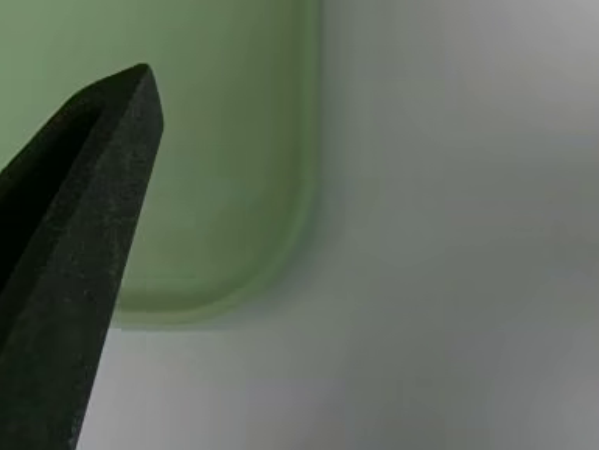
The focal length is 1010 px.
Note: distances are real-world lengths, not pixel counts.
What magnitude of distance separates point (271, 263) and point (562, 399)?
77mm

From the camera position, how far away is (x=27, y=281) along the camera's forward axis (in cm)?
9.0

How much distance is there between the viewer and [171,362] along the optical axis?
0.860 ft

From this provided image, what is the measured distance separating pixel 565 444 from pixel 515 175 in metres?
0.063

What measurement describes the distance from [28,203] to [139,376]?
0.171 meters

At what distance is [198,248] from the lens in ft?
0.854

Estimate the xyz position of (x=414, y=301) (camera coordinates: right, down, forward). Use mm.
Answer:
(28, 18, 242)

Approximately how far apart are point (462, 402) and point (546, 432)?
0.021 m

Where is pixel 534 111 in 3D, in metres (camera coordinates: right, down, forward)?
(0.056, -0.027, 0.234)

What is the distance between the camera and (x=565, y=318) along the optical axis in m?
0.230

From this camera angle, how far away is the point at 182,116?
0.263 meters

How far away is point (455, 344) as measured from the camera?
0.782 feet

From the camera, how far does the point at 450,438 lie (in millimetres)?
238

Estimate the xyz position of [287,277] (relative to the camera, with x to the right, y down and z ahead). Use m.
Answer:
(-0.002, 0.013, 0.253)

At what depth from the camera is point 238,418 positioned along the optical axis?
0.839ft

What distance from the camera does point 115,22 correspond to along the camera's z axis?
271mm
